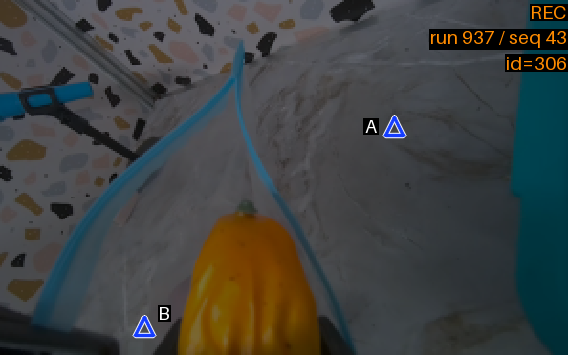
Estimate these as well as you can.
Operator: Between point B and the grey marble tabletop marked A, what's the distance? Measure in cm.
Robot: Around 37 centimeters.
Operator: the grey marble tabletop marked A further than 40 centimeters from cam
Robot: Nope
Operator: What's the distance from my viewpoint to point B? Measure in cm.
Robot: Maybe 33 centimeters.
